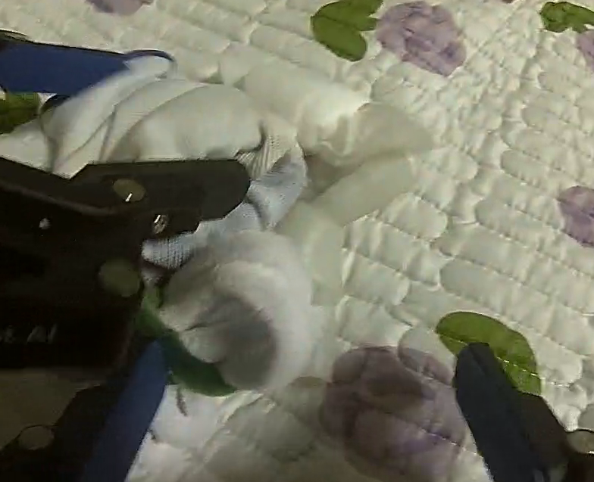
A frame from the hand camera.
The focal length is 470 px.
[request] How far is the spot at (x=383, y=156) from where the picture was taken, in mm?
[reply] about 158 millimetres
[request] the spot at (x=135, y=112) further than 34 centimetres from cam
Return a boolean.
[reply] false
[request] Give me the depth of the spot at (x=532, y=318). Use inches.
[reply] about 5.5 inches
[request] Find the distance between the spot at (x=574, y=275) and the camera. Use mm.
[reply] about 145 millimetres
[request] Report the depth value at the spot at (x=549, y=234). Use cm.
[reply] about 15.5 centimetres
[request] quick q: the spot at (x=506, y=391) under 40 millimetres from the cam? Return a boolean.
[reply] false
